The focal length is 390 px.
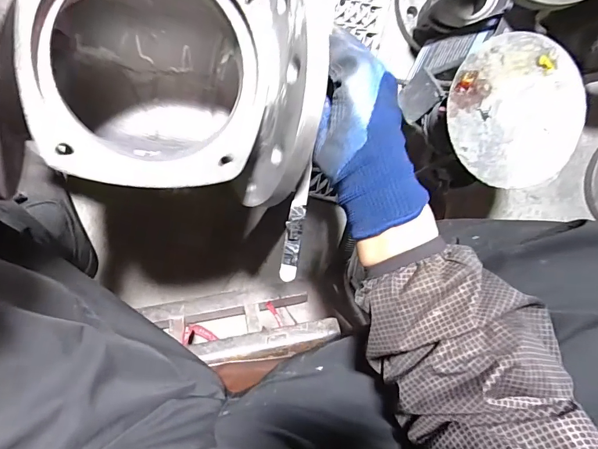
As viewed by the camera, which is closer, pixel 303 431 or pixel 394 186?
pixel 394 186

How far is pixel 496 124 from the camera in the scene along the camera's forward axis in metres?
0.461

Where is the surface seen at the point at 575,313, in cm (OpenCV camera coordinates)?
(20.0, 6.5, 30.0)

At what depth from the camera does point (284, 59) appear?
292mm

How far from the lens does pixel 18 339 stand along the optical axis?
0.261 metres

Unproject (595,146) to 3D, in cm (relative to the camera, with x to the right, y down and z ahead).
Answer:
(53.7, -14.0, 76.2)

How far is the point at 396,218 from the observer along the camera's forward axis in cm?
28.3

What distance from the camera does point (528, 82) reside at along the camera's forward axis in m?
0.464

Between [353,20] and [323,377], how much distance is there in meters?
0.393

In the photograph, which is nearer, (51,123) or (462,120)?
(51,123)

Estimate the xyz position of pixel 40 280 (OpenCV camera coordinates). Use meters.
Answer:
(-0.212, 0.046, 0.305)

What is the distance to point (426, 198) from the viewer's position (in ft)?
0.942

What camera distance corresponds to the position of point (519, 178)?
48.1 cm

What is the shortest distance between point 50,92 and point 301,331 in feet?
1.140

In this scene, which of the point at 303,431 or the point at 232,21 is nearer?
the point at 232,21

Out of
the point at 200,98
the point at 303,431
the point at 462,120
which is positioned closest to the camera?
the point at 303,431

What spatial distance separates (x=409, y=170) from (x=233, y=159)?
129mm

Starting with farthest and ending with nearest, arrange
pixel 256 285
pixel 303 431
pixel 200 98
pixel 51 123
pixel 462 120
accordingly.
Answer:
pixel 256 285, pixel 462 120, pixel 200 98, pixel 303 431, pixel 51 123

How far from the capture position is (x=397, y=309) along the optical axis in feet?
0.883

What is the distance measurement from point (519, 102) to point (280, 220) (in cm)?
36.4

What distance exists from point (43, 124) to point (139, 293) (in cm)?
45.4

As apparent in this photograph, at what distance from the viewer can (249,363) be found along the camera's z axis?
44.7 cm

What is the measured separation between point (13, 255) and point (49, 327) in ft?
0.262
